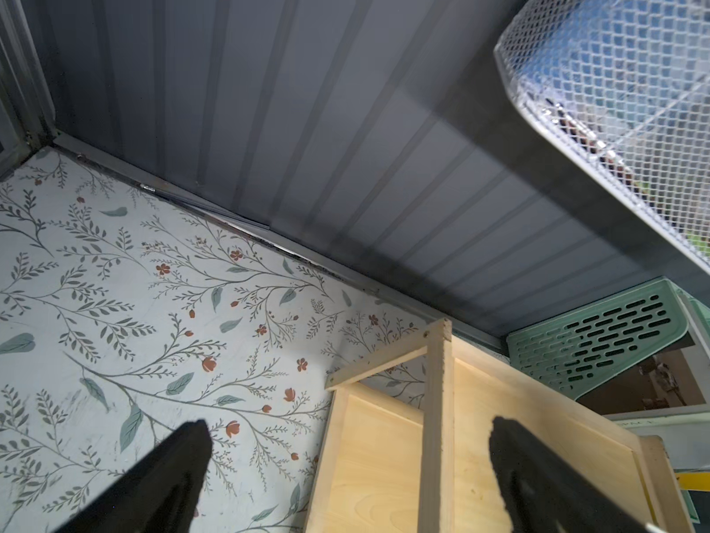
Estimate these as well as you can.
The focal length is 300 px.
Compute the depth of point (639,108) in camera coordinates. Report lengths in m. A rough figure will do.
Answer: 0.20 meters
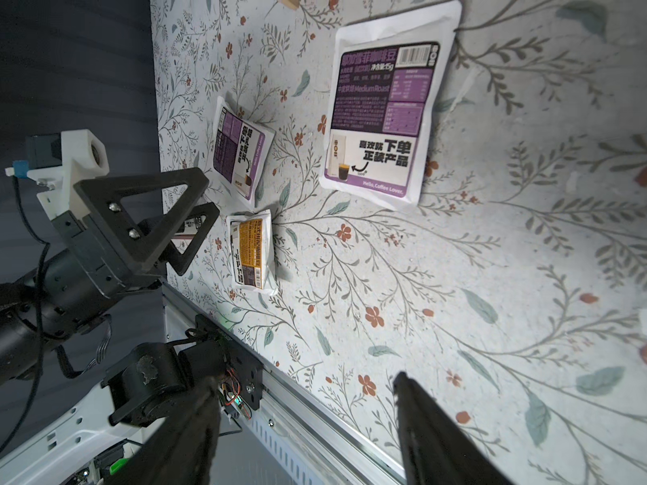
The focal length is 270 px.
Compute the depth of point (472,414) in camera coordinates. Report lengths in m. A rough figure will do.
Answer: 0.20 meters
